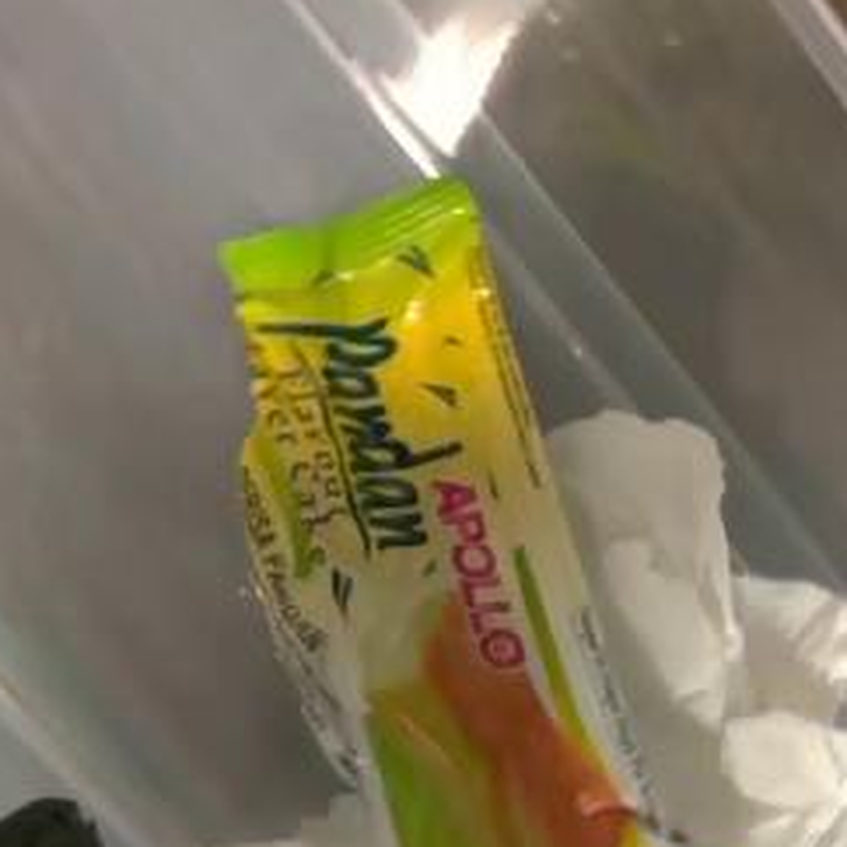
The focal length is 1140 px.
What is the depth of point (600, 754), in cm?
17.1
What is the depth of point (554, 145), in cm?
22.3
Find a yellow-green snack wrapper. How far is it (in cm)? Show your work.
Pixel: (421, 575)
Endpoints: (297, 681), (580, 569)
Size in the image = √((580 − 297)² + (681 − 569)²) = 304 px
True size ≈ 4.5 cm
Distance = focal length × true size / size in the image = 1140 × 4.5 / 304 = 16.9 cm
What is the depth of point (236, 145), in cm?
20.1
